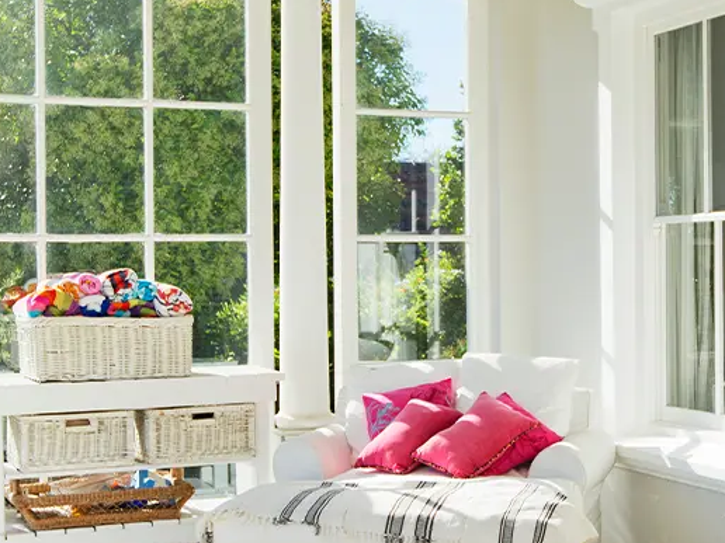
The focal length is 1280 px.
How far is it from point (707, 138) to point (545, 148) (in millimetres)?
925

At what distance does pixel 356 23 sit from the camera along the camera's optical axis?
17.8ft

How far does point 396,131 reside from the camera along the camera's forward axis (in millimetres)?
5486

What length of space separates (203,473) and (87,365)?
2.66 feet

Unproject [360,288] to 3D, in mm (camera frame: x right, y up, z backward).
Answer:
(-9, -72, -5418)

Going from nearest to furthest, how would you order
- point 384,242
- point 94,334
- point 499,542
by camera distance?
point 499,542, point 94,334, point 384,242

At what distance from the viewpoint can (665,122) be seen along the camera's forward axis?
16.1 ft

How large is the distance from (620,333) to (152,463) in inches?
73.5

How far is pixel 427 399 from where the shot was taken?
472cm

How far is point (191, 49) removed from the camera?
17.1ft

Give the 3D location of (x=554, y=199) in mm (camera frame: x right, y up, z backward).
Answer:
(810, 302, -5395)

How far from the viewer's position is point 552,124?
5.40 metres

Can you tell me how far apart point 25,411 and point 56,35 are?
1500mm

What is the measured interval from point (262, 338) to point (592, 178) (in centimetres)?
149

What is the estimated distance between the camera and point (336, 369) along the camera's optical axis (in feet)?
17.9

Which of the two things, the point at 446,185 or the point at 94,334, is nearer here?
the point at 94,334

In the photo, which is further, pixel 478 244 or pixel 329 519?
pixel 478 244

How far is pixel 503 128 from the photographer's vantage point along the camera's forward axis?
551 centimetres

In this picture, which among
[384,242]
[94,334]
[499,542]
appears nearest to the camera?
[499,542]

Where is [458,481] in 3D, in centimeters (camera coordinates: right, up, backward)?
(31, -69, -413)

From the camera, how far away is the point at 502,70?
551 centimetres

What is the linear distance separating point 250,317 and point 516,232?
1218 mm
